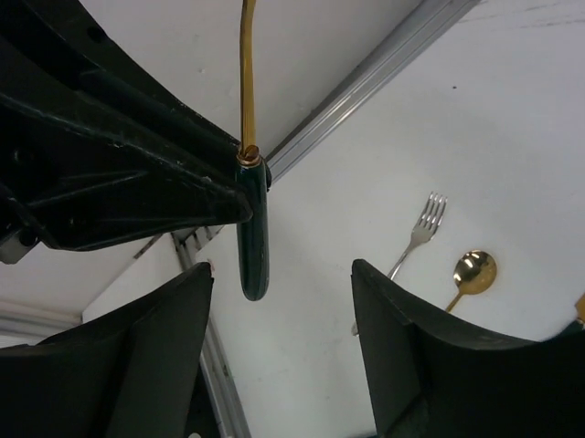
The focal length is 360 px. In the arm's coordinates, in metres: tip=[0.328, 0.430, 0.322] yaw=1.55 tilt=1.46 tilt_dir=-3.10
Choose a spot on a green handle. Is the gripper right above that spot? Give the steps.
Green handle: at (252, 232)
Going straight down, the gripper lands at: (440, 372)
Offset right in the picture ≈ 0.002 m
Offset up in the picture ≈ 0.006 m
Picture right, in the arm's axes = (cos(yaw), sin(yaw)) = (cos(1.55), sin(1.55)) = (0.021, 1.000)
Picture up, in the arm's axes = (-sin(yaw), cos(yaw)) = (-1.000, 0.021)
Move = offset right · picture right + offset up · picture up = 0.002 · (0.021, 1.000) + 0.006 · (-1.000, 0.021) = (-0.006, 0.002) m
New position = tip + move = (0.328, 0.430) + (-0.006, 0.002) = (0.322, 0.432) m
Length of the move = √((-0.006)² + 0.002²) = 0.006 m
Lined up (within 0.02 m)? 0.006 < 0.02, so yes
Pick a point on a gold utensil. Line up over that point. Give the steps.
Gold utensil: at (476, 269)
Going straight down, the gripper lands at: (440, 372)
Offset right in the picture ≈ 0.060 m
Offset up in the picture ≈ 0.092 m
Picture right, in the arm's axes = (cos(yaw), sin(yaw)) = (cos(1.55), sin(1.55)) = (0.021, 1.000)
Picture up, in the arm's axes = (-sin(yaw), cos(yaw)) = (-1.000, 0.021)
Move = offset right · picture right + offset up · picture up = 0.060 · (0.021, 1.000) + 0.092 · (-1.000, 0.021) = (-0.091, 0.062) m
New position = tip + move = (0.328, 0.430) + (-0.091, 0.062) = (0.237, 0.492) m
Length of the move = √((-0.091)² + 0.062²) = 0.110 m
Lined up before the move (within 0.02 m)? 0.110 ≥ 0.02, so no
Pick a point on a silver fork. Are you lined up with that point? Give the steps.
Silver fork: at (427, 224)
Going straight down, the gripper lands at: (440, 372)
Offset right in the picture ≈ 0.022 m, ignoring height (the point only appears left of the landing spot because of the viewpoint)
Offset up in the picture ≈ 0.163 m
Picture right, in the arm's axes = (cos(yaw), sin(yaw)) = (cos(1.55), sin(1.55)) = (0.021, 1.000)
Picture up, in the arm's axes = (-sin(yaw), cos(yaw)) = (-1.000, 0.021)
Move = offset right · picture right + offset up · picture up = 0.022 · (0.021, 1.000) + 0.163 · (-1.000, 0.021) = (-0.163, 0.025) m
New position = tip + move = (0.328, 0.430) + (-0.163, 0.025) = (0.165, 0.455) m
Length of the move = √((-0.163)² + 0.025²) = 0.165 m
Lined up (within 0.02 m)? 0.165 ≥ 0.02, so no
